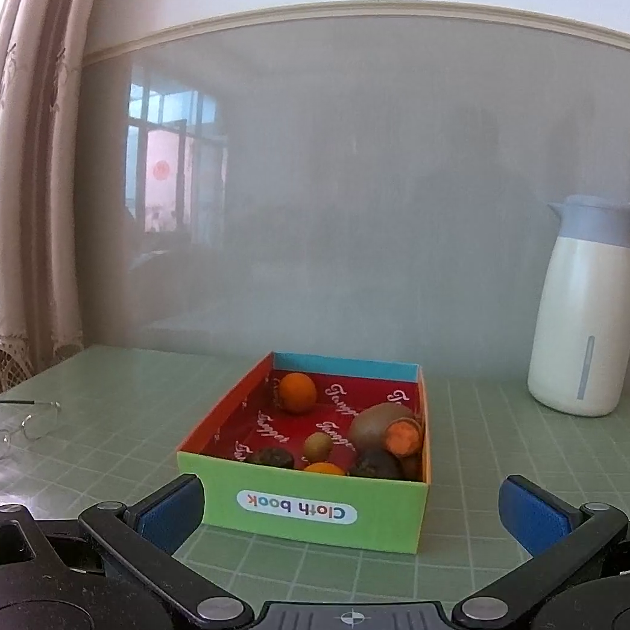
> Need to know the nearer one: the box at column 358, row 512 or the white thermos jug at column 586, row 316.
box
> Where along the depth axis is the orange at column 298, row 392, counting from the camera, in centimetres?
45.8
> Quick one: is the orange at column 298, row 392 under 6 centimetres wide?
yes
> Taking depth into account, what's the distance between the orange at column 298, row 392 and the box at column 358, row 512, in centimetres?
20.8
